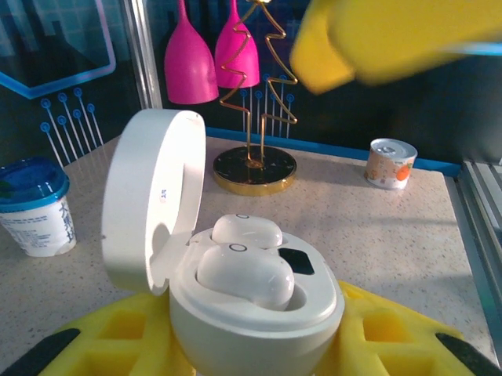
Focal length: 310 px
- nearer item, the white charging case at <255, 321> vs the small can at <391, 164>: the white charging case
- nearest to cam (the gold tree stand at <255, 168>|the lid at <150, 204>): the lid
- depth reading for the blue-lidded cup at <31, 207>: 0.343 m
